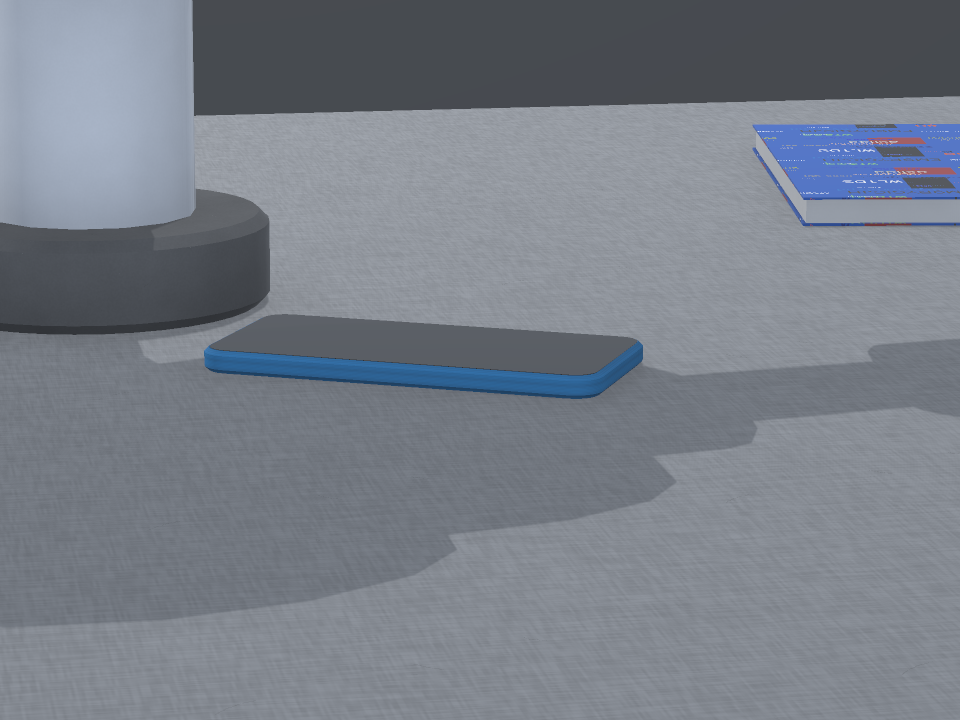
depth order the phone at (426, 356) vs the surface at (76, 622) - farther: The phone at (426, 356)
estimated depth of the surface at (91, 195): 128cm
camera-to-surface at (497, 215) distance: 151cm
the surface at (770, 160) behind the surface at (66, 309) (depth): 38cm
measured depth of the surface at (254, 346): 120cm
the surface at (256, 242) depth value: 130cm
